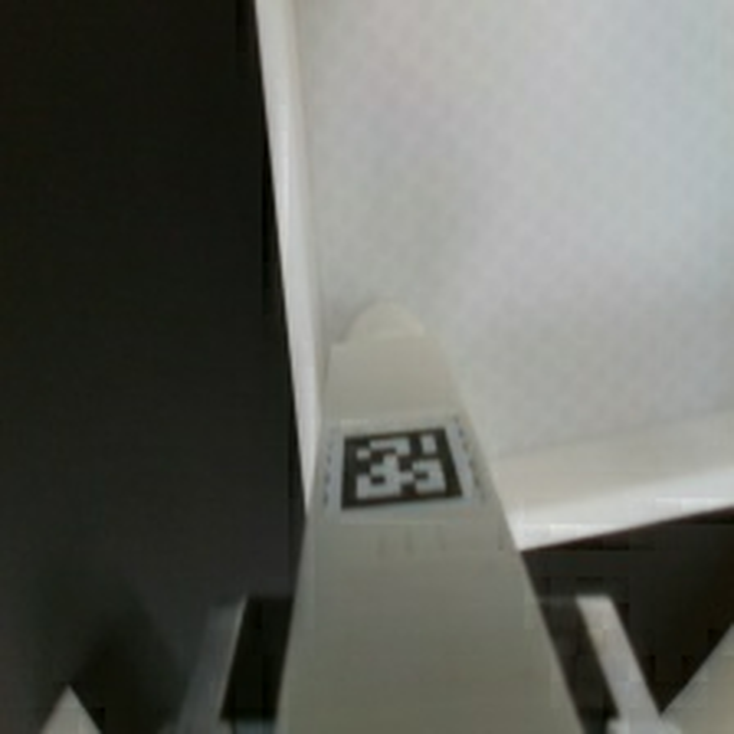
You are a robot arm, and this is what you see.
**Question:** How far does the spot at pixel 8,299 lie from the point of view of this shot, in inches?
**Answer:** I'd estimate 6.9 in.

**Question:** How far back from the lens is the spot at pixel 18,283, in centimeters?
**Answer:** Around 17.5 cm.

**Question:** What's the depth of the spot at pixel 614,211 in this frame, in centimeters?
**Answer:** 16.7 cm or so.

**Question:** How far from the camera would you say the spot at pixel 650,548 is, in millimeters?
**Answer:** Its depth is about 183 mm.

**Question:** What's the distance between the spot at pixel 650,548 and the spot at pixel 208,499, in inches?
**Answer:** I get 6.2 in.

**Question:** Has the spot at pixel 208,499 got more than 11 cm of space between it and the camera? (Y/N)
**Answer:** Y

